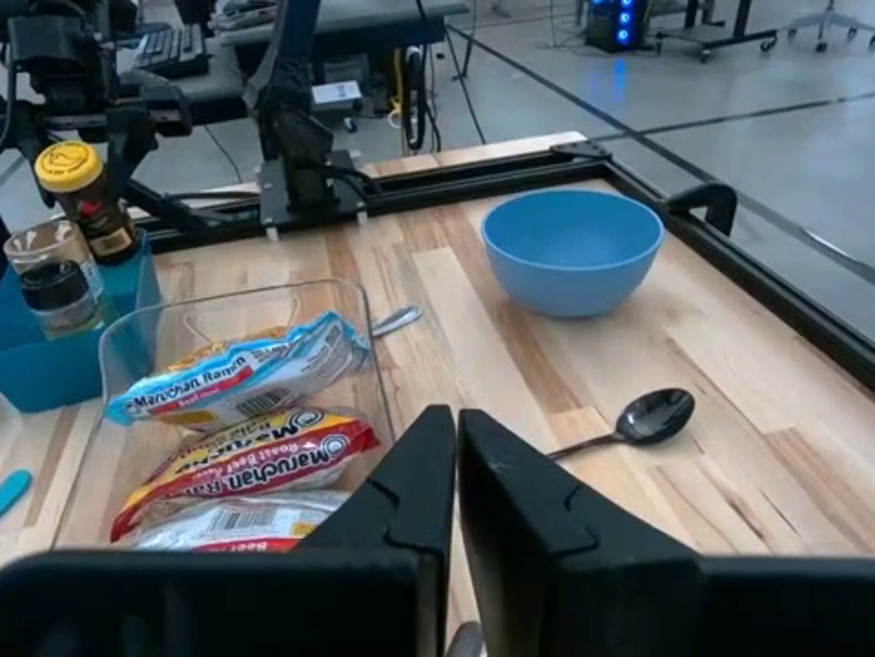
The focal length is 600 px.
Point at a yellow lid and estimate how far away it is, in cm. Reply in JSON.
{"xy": [66, 161], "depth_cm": 48.0}
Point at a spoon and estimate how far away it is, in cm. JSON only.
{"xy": [653, 418], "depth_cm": 39.0}
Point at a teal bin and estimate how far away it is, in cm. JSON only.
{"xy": [42, 371], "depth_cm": 45.3}
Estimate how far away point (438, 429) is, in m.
0.091
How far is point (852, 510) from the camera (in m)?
0.343
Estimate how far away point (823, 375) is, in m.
0.433
